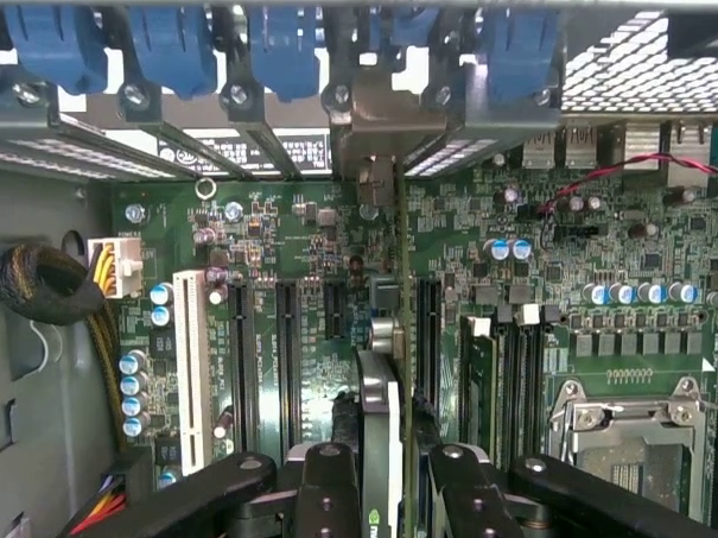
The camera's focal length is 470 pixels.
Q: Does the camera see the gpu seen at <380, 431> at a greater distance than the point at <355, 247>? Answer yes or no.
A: No
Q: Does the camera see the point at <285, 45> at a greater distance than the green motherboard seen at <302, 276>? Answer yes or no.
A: No
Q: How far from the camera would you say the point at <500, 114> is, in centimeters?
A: 9.5
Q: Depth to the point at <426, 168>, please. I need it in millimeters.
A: 162
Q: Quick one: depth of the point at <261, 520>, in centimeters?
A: 8.7
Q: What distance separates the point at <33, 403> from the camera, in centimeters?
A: 15.8
